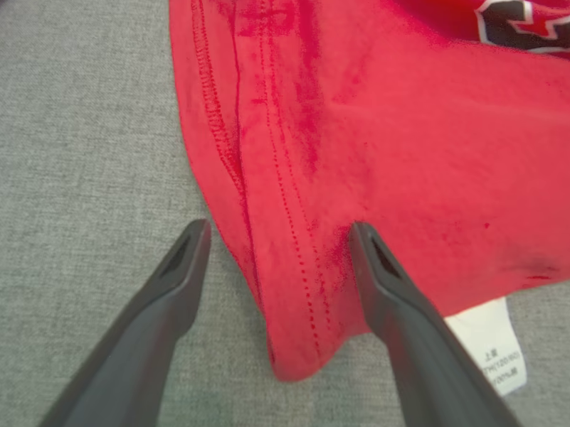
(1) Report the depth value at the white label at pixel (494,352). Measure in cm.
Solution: 12.1 cm
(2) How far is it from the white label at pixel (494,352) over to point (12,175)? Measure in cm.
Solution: 18.4 cm
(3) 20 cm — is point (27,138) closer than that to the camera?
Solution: yes
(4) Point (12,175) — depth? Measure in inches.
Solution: 4.8 in
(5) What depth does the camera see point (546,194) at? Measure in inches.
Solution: 5.3 in
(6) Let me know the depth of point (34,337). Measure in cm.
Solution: 10.3 cm
